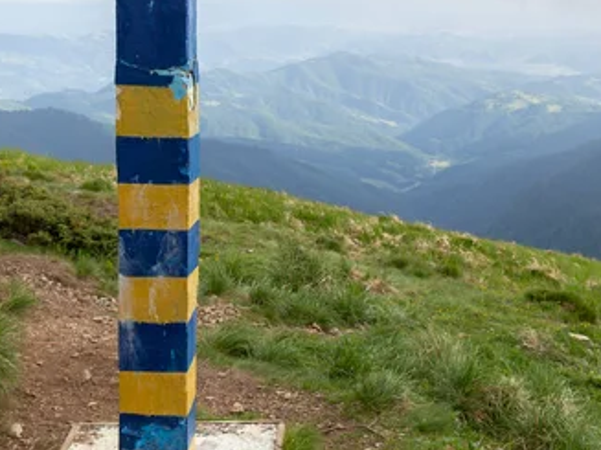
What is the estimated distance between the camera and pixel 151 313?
5326 mm

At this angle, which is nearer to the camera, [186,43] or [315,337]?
[186,43]

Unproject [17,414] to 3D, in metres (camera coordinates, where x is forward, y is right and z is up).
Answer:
(6.51, -2.30, -1.56)

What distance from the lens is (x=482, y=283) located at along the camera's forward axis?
14008 mm

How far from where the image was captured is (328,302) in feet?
32.3

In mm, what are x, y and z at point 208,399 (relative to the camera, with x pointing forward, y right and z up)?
(7150, -839, -1625)

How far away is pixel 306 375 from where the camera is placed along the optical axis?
25.0 feet

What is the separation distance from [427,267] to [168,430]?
9.56 meters

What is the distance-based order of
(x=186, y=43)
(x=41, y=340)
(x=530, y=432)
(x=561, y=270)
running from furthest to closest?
(x=561, y=270), (x=41, y=340), (x=530, y=432), (x=186, y=43)

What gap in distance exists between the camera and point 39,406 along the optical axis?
676 cm

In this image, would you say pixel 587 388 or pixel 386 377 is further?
pixel 587 388

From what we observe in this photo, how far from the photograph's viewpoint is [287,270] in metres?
10.9

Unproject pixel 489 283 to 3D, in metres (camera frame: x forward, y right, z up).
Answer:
(14.19, 3.66, -1.14)

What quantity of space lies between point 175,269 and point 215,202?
1136 cm

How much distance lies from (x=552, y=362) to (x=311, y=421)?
386 centimetres

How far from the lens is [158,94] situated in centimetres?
503

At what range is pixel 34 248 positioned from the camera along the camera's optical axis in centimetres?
1068

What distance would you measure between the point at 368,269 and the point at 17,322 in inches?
260

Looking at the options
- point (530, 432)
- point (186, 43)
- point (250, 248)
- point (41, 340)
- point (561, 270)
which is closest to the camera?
point (186, 43)

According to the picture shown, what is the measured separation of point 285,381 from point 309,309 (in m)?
2.04

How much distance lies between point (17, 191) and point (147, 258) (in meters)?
7.20

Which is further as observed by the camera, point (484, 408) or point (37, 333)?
point (37, 333)

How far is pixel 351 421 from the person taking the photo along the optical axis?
22.0ft
